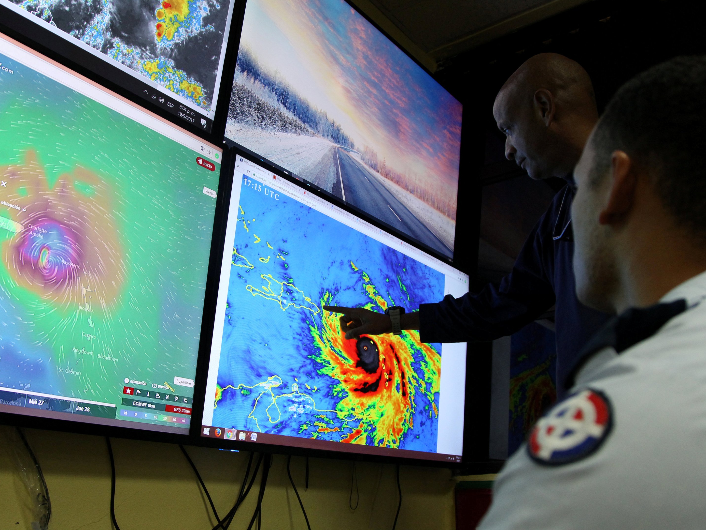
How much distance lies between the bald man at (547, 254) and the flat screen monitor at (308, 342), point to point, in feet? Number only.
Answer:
2
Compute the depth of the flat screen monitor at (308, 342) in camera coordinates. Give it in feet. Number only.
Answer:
5
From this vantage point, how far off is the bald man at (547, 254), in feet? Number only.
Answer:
5
